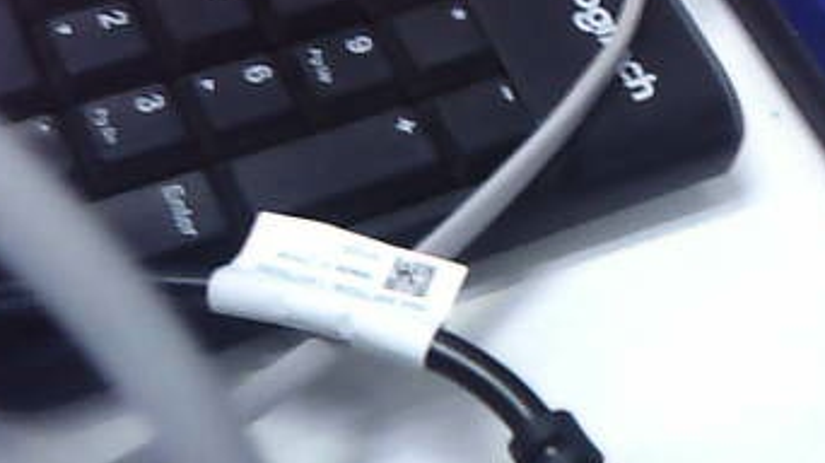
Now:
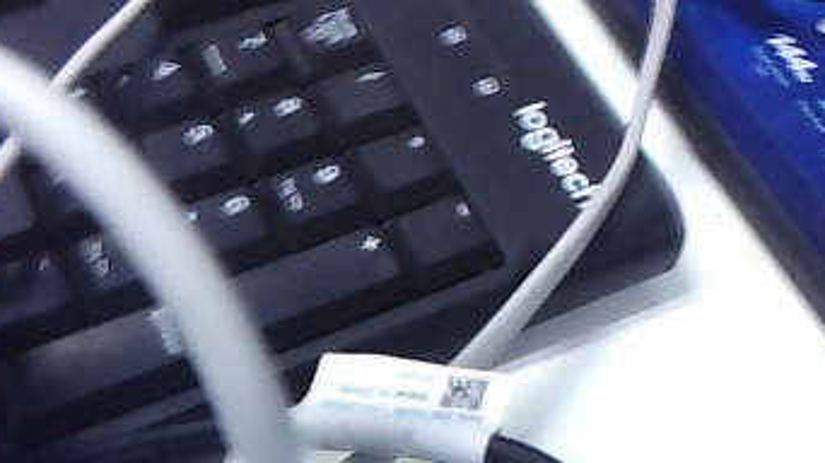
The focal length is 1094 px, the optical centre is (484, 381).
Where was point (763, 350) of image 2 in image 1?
[818, 264]
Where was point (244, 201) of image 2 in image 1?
[266, 70]
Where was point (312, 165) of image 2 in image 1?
[342, 34]
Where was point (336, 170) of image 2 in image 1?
[368, 41]
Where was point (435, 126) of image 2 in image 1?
out of view
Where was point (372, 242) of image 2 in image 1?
[407, 124]
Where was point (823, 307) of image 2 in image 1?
out of view
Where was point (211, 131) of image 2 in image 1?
out of view
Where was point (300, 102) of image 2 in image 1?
out of view
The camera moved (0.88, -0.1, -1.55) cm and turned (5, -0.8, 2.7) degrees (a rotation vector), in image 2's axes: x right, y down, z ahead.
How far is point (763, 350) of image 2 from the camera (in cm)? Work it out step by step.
Same point in image 1: (818, 264)
Lens distortion: small
Corrected for the turn = (818, 264) rotated by (-5, 0.8, -2.7) degrees = (829, 344)
Disparity in x = 829 - 763 = 66 px
Pixels from centre = 829 - 484 = 345 px
Depth = (focal length * move right - pixels from centre * move ahead) / disparity = (1094 * 0.88 - 345 * (-1.55)) / 66 = (962.72 - (-534.75)) / 66 = 1497.47 / 66 = 22.7 cm
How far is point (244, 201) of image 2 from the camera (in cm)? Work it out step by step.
Same point in image 1: (266, 70)
Lens distortion: small
Corrected for the turn = (266, 70) rotated by (-5, 0.8, -2.7) degrees = (274, 182)
Disparity in x = 274 - 244 = 30 px
Pixels from centre = 274 - 484 = -210 px
Depth = (focal length * move right - pixels from centre * move ahead) / disparity = (1094 * 0.88 - (-210) * (-1.55)) / 30 = (962.72 - 325.5) / 30 = 637.22 / 30 = 21.2 cm
